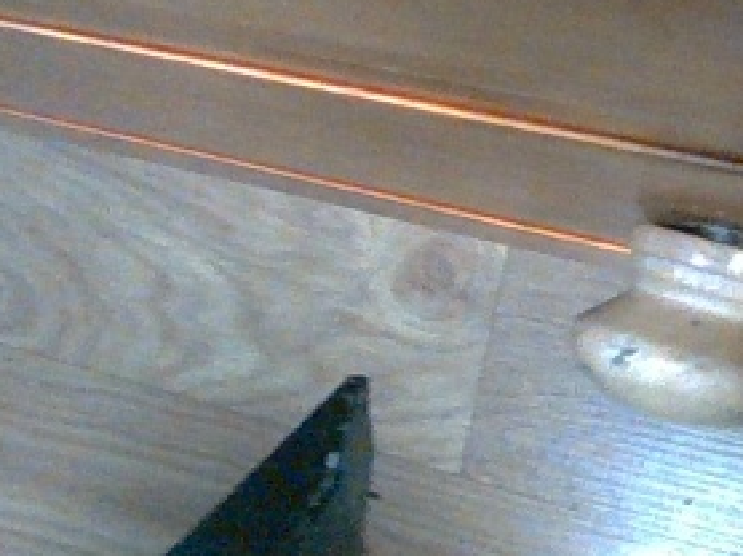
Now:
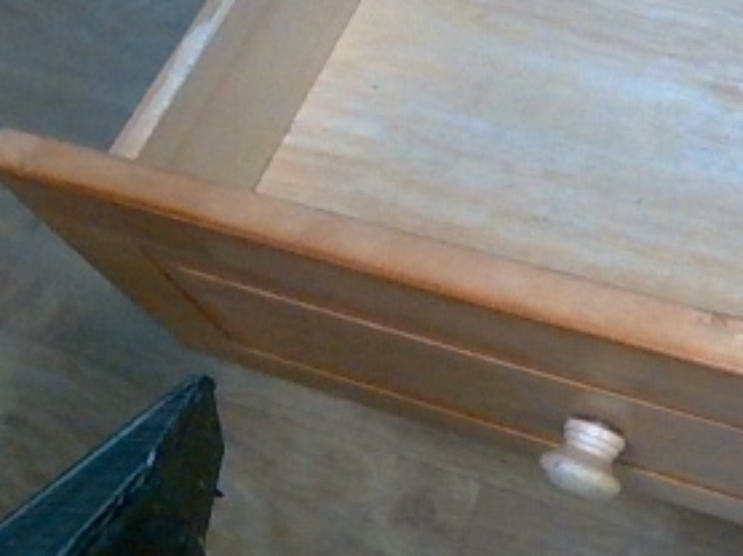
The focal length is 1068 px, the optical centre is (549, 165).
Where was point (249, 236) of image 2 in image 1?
out of view
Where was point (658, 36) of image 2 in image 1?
out of view
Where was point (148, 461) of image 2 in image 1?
on the gripper
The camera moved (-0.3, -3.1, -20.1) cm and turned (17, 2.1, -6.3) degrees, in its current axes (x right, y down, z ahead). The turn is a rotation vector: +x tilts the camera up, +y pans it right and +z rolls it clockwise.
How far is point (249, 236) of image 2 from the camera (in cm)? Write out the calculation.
Match in image 1: out of view, so can't triangulate
Depth by eye ≈ 28.6 cm
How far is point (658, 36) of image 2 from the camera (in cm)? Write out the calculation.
Match in image 1: out of view, so can't triangulate
Depth by eye ≈ 42.7 cm
